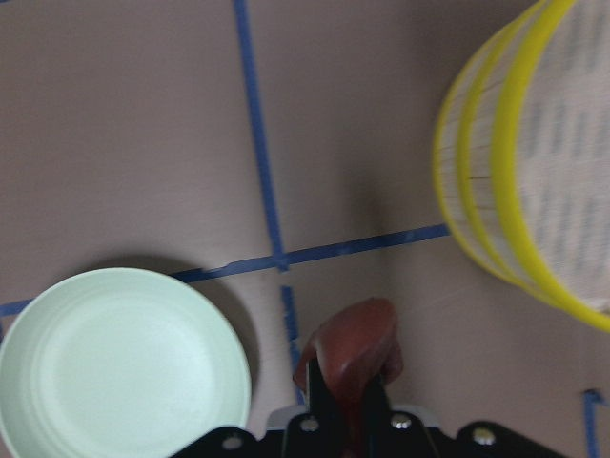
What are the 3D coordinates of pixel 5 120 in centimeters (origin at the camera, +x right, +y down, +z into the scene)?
(-24.0, -8.7, 34.9)

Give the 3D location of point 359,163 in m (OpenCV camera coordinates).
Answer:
(0.042, -0.054, 0.354)

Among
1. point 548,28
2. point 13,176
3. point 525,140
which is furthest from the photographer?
point 13,176

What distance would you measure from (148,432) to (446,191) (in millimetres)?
314

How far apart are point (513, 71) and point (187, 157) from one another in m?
0.24

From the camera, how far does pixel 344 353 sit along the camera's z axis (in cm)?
14.1

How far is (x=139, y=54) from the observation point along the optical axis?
0.34 m

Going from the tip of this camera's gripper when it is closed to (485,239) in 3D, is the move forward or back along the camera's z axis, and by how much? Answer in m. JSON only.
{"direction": "forward", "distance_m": 0.123}

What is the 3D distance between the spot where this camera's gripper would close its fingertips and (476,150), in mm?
175

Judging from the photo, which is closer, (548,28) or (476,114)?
(548,28)

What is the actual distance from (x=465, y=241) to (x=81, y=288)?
300 millimetres

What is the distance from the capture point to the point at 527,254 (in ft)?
0.79

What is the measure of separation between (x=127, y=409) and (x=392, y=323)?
0.31 m

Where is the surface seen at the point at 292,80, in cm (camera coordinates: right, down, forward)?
(-1.2, -11.8, 34.6)

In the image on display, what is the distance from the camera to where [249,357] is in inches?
14.58

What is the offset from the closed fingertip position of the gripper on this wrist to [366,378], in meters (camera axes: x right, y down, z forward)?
(0.006, -0.010, -0.018)

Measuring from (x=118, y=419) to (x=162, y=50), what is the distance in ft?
1.00

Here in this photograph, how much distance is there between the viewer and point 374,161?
0.35 metres

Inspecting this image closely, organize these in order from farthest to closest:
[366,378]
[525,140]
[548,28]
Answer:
[525,140] → [548,28] → [366,378]

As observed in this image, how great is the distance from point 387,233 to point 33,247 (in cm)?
28.8

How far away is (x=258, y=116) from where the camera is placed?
34.9 cm

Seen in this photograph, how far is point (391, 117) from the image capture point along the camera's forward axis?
35.0cm

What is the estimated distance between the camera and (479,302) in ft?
1.20

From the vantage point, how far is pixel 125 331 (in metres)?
0.36

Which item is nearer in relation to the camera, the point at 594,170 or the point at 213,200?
the point at 594,170

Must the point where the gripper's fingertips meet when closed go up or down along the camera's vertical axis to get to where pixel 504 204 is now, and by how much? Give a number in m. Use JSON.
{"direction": "up", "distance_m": 0.072}

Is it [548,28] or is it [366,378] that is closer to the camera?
[366,378]
